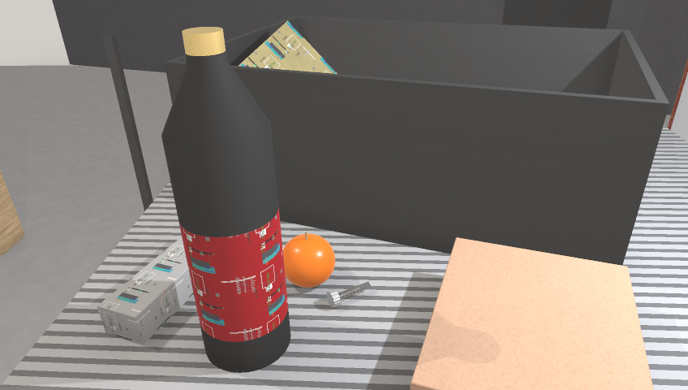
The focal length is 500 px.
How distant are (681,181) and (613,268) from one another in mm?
409

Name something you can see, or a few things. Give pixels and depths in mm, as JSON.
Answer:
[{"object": "bottle", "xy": [227, 208], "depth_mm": 402}, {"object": "bolt", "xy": [337, 297], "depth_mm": 557}, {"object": "box", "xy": [148, 296], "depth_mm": 531}]

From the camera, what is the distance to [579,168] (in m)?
0.54

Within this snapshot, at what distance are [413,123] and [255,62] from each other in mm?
303

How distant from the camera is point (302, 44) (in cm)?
86.3

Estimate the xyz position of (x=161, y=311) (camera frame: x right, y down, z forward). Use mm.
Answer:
(-196, 125, 540)

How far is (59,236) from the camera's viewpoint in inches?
92.32

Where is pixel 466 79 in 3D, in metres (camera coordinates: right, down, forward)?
(0.227, -0.214, 0.933)

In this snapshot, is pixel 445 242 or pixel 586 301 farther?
pixel 445 242

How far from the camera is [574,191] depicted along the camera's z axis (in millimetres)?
557

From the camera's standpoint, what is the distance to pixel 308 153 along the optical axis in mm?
665

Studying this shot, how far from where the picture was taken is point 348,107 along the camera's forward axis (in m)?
0.61

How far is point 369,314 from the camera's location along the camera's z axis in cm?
55.6

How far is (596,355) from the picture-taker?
1.380ft

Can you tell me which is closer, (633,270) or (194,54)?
(194,54)

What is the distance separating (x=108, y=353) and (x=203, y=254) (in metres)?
0.19

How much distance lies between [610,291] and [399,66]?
60.5 cm

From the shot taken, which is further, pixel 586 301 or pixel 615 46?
pixel 615 46
